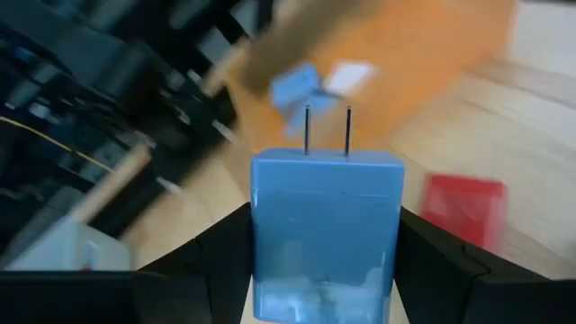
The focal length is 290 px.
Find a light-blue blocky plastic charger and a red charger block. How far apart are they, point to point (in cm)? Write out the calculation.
Light-blue blocky plastic charger: pixel (327, 192), depth ~ 8.4 cm
Red charger block: pixel (464, 202), depth ~ 18.2 cm
Gap in the image plane ~ 10.1 cm
Depth gap = 18.2 - 8.4 = 9.8 cm
Total distance = sqrt(gap in the image plane**2 + depth gap**2) = sqrt(10.1**2 + 9.8**2) = 14.1 cm
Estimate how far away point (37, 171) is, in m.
1.81
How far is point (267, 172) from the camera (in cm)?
8.6
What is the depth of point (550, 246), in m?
0.17
